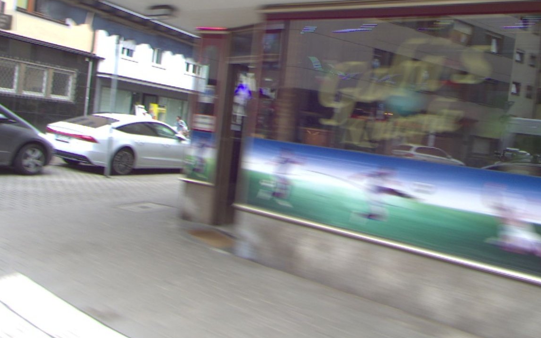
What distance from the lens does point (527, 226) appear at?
10.6 feet

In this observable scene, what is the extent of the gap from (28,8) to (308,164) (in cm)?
1999

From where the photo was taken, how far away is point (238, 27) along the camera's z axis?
578cm

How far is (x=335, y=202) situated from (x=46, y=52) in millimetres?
20349

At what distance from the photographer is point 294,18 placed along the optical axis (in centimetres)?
437

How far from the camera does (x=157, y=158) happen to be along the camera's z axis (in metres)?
12.5

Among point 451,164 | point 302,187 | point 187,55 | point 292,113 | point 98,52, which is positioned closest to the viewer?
point 451,164

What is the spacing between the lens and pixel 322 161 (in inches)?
168

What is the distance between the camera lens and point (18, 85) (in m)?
20.2

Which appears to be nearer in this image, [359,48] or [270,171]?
[270,171]

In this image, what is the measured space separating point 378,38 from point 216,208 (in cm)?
390

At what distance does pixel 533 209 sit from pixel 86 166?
11349 millimetres

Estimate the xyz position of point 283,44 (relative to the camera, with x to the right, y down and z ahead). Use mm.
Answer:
(142, -1308, 5051)

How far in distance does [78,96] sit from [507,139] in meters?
22.4

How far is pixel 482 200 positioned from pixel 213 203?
3.64m

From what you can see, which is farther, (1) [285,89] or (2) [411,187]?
(1) [285,89]

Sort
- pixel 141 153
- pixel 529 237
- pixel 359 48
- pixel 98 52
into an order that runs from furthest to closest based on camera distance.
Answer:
1. pixel 98 52
2. pixel 141 153
3. pixel 359 48
4. pixel 529 237

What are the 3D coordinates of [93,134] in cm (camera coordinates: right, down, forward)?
(-401, -78, 1097)

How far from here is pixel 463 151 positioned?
4367mm

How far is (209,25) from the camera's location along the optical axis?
594 cm

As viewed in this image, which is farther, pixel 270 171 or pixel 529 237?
pixel 270 171

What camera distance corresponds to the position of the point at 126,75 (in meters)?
25.0

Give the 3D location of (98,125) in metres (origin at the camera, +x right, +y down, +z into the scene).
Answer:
(-4.07, -1.01, 11.38)
